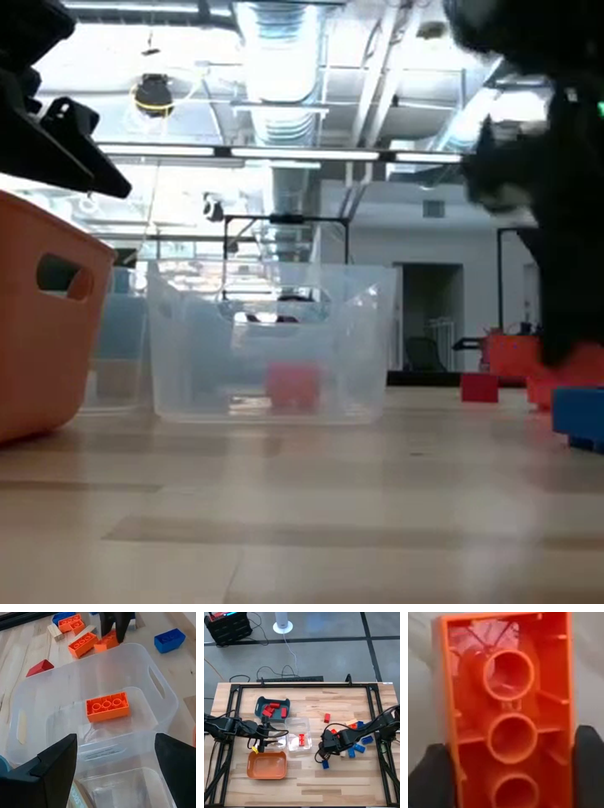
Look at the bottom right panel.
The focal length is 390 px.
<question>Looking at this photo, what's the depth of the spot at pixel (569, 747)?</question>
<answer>9.9 centimetres</answer>
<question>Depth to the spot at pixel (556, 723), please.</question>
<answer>10.1 centimetres</answer>
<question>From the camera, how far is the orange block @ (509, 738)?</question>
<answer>9.9 centimetres</answer>
